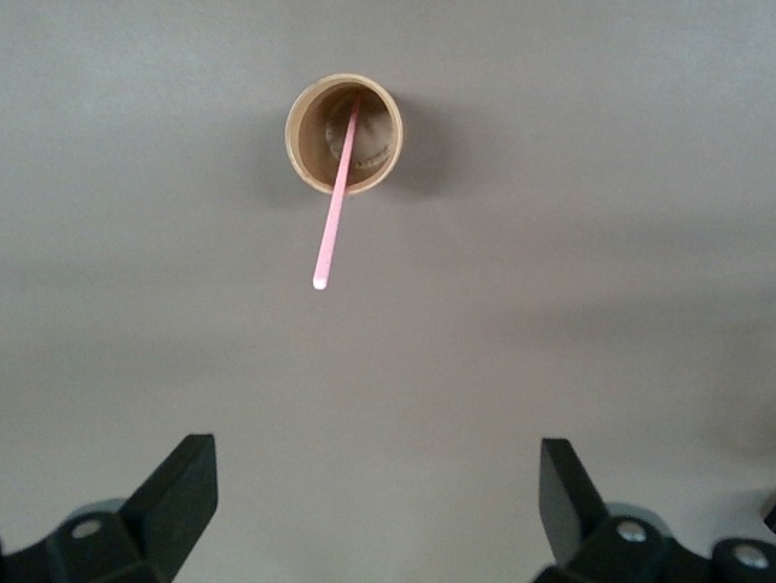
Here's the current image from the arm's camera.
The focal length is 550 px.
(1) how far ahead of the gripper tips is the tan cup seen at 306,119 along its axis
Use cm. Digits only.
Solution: 25.1
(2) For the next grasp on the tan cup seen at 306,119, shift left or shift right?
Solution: left
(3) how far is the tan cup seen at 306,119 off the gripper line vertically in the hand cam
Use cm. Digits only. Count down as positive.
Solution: -12.5
